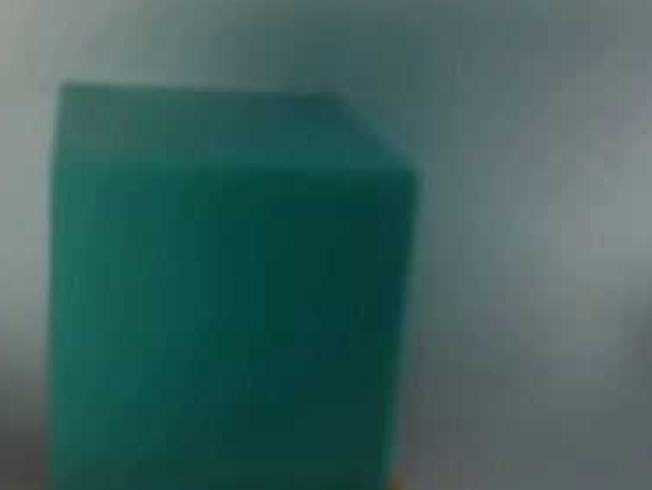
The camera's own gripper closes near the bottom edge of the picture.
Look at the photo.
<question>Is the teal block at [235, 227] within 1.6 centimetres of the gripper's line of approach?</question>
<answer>no</answer>
